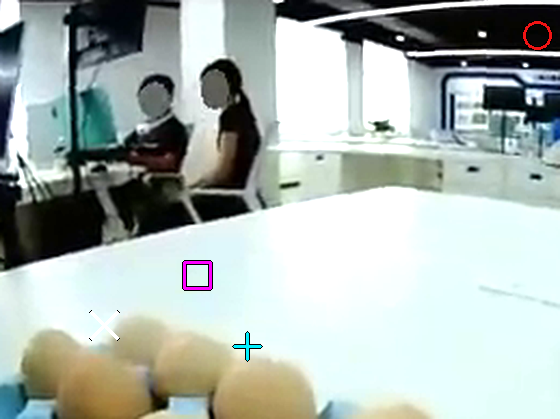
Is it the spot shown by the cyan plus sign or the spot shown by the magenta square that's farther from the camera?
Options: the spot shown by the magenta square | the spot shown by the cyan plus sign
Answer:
the spot shown by the magenta square
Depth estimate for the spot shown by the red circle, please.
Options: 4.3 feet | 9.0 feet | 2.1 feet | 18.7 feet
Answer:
18.7 feet
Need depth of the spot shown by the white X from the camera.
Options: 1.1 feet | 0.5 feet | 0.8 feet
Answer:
1.1 feet
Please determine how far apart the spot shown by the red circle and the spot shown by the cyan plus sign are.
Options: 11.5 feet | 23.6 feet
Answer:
23.6 feet
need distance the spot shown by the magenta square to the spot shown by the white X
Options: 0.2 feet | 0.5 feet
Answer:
0.5 feet
